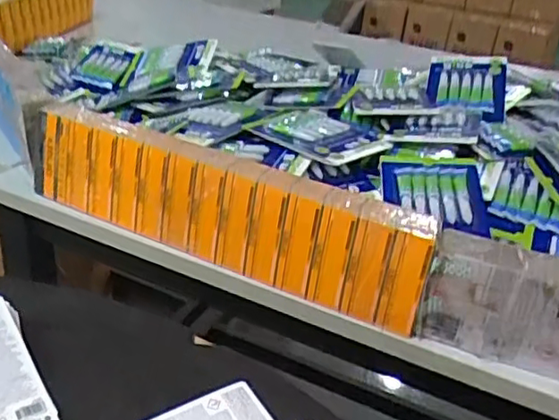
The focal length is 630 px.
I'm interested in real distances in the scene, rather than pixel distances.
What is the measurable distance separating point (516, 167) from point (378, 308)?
0.965 ft

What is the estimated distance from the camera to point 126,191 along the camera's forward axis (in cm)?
75.0

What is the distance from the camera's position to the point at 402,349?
655 mm

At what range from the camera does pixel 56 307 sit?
63.1 cm

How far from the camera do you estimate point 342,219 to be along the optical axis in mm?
638

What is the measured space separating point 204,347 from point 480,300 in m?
0.271

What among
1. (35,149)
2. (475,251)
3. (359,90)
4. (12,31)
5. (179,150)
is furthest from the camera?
(12,31)

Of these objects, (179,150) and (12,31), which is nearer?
(179,150)

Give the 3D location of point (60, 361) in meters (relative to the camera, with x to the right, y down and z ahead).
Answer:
(-0.203, 0.140, 0.568)

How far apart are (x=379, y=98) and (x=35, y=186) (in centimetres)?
50.7

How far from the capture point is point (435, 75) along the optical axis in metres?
0.985

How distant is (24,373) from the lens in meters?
0.539

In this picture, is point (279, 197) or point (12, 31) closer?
point (279, 197)

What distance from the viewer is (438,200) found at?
72.6 cm

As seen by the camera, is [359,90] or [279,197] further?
[359,90]

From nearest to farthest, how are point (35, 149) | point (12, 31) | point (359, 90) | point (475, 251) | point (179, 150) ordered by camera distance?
1. point (475, 251)
2. point (179, 150)
3. point (35, 149)
4. point (359, 90)
5. point (12, 31)

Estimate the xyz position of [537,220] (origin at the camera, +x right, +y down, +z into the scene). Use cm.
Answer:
(28.8, 1.2, 72.4)

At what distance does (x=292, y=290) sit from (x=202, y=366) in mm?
142

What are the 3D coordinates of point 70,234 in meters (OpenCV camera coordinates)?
(-0.279, 0.032, 0.820)

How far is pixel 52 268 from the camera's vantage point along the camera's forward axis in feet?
2.957

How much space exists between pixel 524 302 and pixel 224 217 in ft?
1.039

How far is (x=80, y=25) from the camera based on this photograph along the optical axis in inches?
61.07

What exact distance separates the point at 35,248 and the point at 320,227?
18.21 inches
